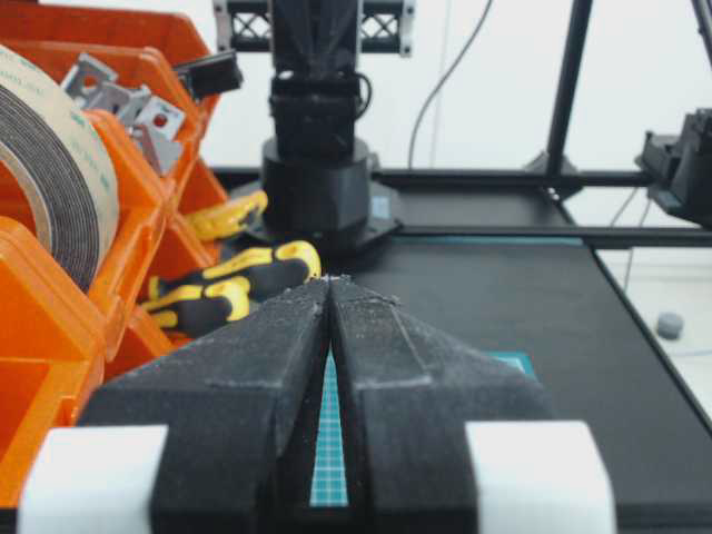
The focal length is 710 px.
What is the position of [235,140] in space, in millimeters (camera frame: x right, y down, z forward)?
(-364, -412, 2394)

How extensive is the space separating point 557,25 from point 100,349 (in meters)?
2.343

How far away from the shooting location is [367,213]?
947mm

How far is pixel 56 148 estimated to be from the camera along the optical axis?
0.254 m

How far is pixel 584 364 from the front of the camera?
703 mm

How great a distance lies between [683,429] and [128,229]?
0.526 metres

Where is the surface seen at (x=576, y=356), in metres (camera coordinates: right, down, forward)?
(0.236, 0.095, 0.714)

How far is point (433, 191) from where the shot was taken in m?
1.106

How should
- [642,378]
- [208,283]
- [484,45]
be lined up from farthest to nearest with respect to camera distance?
1. [484,45]
2. [642,378]
3. [208,283]

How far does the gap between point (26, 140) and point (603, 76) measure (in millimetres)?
2423

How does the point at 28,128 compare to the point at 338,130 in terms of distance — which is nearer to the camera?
the point at 28,128

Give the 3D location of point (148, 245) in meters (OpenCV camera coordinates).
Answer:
(-0.094, -0.008, 0.341)

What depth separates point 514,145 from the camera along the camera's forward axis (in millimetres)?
2516

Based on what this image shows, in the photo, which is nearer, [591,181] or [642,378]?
[642,378]

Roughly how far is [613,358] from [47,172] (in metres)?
0.609

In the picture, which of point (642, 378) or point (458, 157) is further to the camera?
point (458, 157)

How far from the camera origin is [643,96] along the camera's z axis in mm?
2433

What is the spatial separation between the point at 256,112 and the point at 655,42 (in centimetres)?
134.8

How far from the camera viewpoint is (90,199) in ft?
0.884

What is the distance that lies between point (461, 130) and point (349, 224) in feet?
5.387

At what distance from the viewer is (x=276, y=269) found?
45.3 centimetres

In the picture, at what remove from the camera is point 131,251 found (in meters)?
0.319

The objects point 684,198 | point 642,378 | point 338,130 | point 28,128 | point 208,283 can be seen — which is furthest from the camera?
point 684,198
